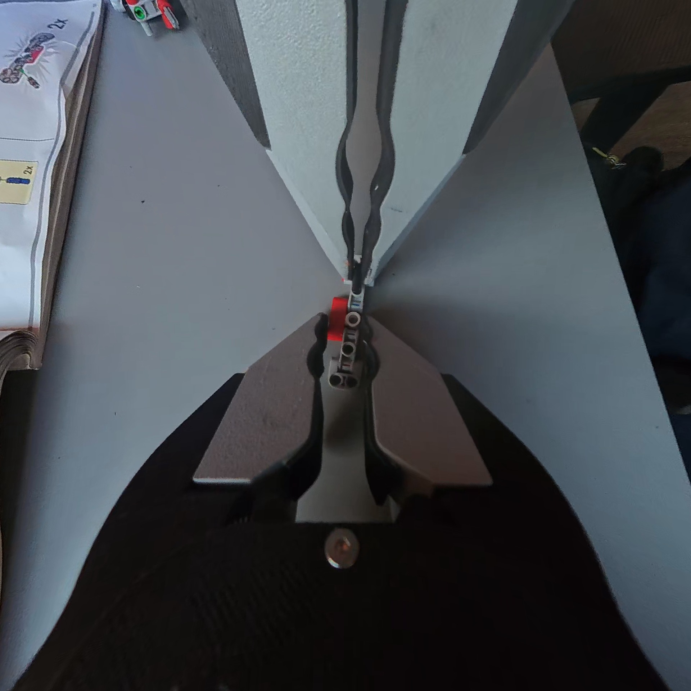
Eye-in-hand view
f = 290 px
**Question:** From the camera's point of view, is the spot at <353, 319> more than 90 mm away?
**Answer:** yes

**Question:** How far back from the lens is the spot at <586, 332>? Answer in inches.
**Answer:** approximately 6.0 in

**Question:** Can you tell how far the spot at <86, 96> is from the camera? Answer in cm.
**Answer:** approximately 19.1 cm

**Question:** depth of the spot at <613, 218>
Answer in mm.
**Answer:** approximately 258 mm

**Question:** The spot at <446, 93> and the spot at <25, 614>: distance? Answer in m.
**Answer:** approximately 0.250 m

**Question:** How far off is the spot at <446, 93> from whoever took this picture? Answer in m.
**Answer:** approximately 0.075 m

